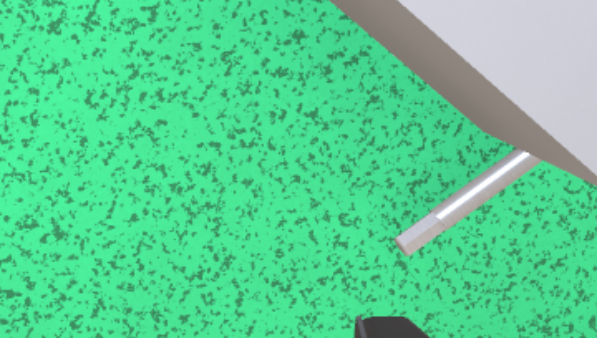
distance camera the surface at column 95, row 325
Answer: Roughly 20.3 cm.
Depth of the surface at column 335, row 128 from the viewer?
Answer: Roughly 21.0 cm.
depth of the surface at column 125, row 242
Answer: Roughly 20.0 cm.
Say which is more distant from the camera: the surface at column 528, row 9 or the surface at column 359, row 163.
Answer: The surface at column 359, row 163.
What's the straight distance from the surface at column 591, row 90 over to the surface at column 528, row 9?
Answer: Roughly 2.0 cm.
